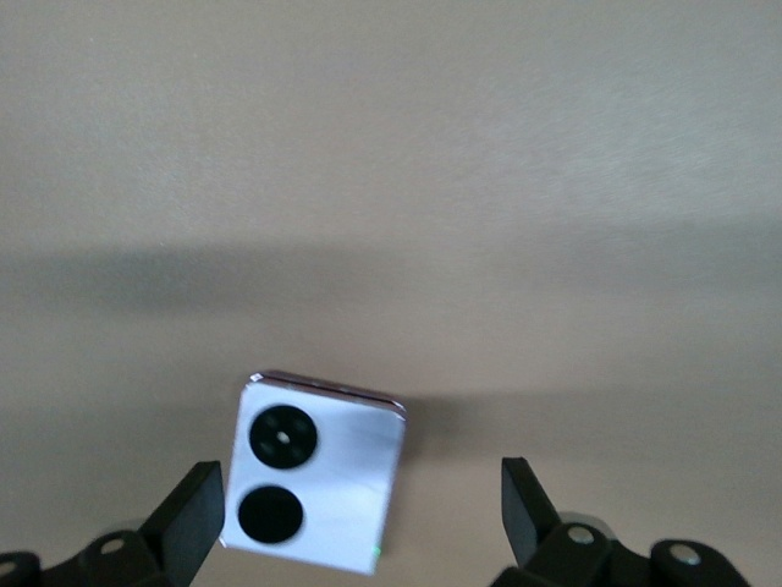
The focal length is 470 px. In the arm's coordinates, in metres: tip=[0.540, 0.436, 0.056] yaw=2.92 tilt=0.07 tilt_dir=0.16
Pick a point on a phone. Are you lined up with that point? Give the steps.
Phone: pixel (315, 443)
Going straight down, the gripper lands at: (374, 421)
Error right in the picture ≈ -0.025 m
Error up in the picture ≈ -0.011 m
Picture right, in the arm's axes = (cos(yaw), sin(yaw)) = (cos(2.92), sin(2.92)) = (-0.976, 0.220)
Picture up, in the arm's axes = (-sin(yaw), cos(yaw)) = (-0.220, -0.976)
Move = error right × picture right + error up × picture up = -0.025 × (-0.976, 0.220) + (-0.011) × (-0.220, -0.976) = (0.027, 0.005) m
Goal = tip + move = (0.540, 0.436) + (0.027, 0.005) = (0.567, 0.441) m
Length of the move = √(0.027² + 0.005²) = 0.027 m
Lined up (within 0.02 m)? 0.027 ≥ 0.02, so no
